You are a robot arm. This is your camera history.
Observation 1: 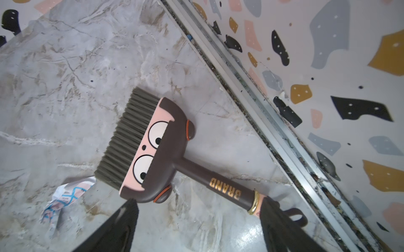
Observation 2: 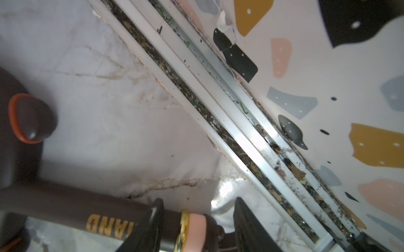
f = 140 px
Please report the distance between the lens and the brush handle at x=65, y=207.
Approx. 3.5 inches.
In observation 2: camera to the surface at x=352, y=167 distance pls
Approx. 4.9 inches.
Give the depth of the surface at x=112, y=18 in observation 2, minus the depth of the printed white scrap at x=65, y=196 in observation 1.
-4.7 inches.
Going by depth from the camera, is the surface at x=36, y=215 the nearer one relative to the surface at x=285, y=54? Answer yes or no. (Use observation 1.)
No.
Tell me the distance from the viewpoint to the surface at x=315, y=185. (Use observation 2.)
Approx. 7.0 inches.
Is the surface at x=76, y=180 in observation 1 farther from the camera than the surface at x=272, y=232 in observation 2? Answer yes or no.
Yes.
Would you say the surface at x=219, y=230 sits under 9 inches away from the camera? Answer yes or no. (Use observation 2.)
Yes.
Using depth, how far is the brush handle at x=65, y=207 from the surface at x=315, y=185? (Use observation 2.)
Approx. 9.7 inches.
